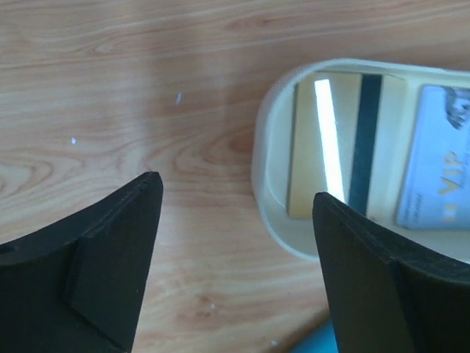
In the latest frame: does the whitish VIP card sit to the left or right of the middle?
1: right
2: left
1
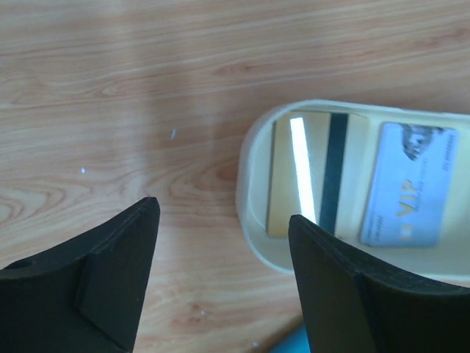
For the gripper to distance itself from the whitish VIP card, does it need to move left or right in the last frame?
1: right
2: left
2
